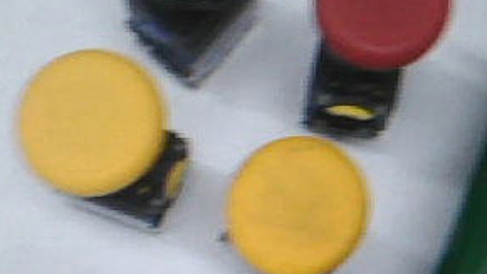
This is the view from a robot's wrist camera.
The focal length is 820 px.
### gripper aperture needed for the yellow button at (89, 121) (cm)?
approximately 3.6 centimetres

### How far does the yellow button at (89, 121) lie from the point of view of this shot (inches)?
approximately 8.3 inches

